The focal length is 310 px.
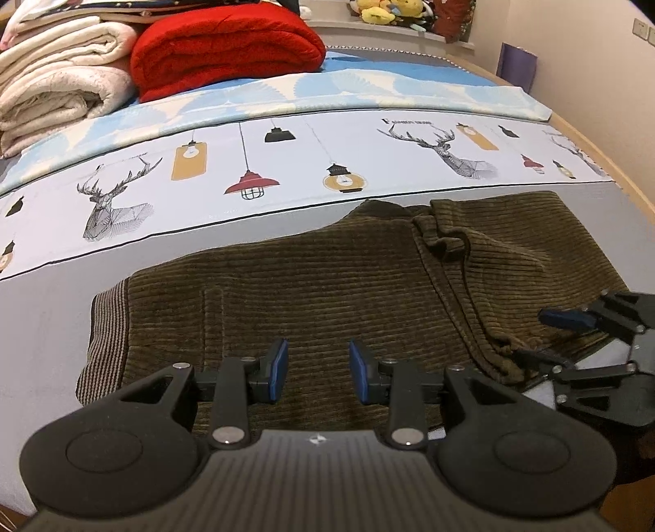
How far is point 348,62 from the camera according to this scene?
87.4cm

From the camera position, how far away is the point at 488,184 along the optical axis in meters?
0.456

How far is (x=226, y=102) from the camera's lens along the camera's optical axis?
628 millimetres

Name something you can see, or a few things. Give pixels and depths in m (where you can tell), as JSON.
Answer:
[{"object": "beige wall", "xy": [581, 73]}, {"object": "striped waistband", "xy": [102, 339], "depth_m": 0.203}, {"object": "bed", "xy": [49, 310]}]

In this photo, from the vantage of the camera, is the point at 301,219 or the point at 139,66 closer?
the point at 301,219

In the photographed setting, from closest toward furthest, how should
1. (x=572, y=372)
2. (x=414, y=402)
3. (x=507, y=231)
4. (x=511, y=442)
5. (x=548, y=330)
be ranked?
(x=511, y=442)
(x=414, y=402)
(x=572, y=372)
(x=548, y=330)
(x=507, y=231)

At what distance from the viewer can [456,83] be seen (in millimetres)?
900

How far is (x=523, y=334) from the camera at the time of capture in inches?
10.21

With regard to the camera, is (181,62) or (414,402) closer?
(414,402)

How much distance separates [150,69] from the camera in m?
0.593

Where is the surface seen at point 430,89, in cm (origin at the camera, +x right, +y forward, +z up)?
(32.8, 77.6, 55.7)

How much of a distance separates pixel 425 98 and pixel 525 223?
0.531 m

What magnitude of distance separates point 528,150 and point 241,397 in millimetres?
798

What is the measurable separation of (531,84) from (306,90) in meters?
1.311

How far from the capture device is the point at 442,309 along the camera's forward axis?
0.276m

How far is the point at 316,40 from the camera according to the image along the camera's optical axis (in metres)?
0.712

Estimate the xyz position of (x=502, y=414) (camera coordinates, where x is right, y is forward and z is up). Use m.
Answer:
(0.045, 0.062, -0.036)

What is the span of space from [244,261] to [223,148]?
309 millimetres
